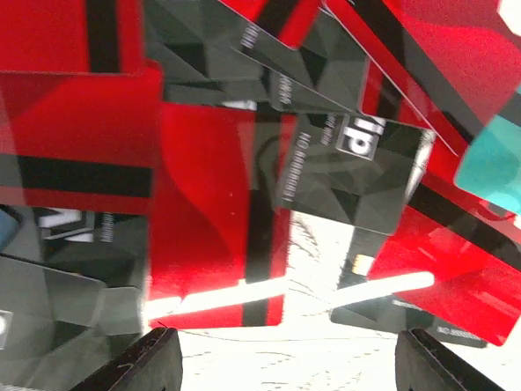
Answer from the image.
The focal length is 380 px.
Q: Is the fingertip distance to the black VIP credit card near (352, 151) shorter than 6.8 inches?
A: yes
